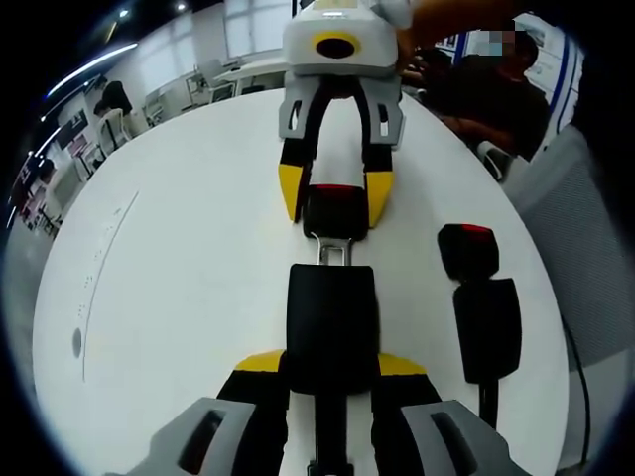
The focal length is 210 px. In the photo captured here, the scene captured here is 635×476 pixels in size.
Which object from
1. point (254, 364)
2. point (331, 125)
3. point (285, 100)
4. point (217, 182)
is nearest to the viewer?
point (254, 364)

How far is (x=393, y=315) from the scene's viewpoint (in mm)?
136

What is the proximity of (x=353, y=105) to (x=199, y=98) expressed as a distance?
4427 millimetres

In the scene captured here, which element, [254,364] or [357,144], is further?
[357,144]

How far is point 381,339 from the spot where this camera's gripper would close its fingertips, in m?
0.034

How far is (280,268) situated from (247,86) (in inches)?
95.01

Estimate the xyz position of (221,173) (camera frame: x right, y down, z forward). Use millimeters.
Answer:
(-134, -103, 226)

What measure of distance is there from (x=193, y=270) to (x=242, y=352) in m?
0.085

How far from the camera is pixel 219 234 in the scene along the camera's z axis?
0.174 meters

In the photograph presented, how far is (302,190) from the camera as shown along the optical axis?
0.166 metres

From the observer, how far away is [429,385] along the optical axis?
66 millimetres

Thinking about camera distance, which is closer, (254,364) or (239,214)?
(254,364)

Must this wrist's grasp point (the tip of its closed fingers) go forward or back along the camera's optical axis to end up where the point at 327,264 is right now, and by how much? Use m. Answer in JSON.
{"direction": "forward", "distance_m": 0.042}

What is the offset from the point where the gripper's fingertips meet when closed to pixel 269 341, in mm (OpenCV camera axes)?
(-42, -1, 12)

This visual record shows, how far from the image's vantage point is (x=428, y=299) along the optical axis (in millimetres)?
142

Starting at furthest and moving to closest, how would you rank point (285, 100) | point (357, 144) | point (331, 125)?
point (331, 125), point (357, 144), point (285, 100)

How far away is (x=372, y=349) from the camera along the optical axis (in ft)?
0.334

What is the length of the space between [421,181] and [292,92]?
16.6 centimetres

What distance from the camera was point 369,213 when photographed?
164 mm

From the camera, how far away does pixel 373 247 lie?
0.546 ft

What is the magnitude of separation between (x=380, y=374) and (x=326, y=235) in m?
0.107

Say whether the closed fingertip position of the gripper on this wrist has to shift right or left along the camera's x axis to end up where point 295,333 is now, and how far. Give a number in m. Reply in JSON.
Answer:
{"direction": "left", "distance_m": 0.021}

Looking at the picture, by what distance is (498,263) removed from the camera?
0.133 metres

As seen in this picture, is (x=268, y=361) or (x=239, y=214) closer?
(x=268, y=361)

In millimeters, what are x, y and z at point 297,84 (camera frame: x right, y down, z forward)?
(-25, -137, 127)

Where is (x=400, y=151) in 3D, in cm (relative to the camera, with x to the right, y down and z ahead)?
(9.8, -14.0, 24.9)

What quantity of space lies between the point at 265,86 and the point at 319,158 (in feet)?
7.845
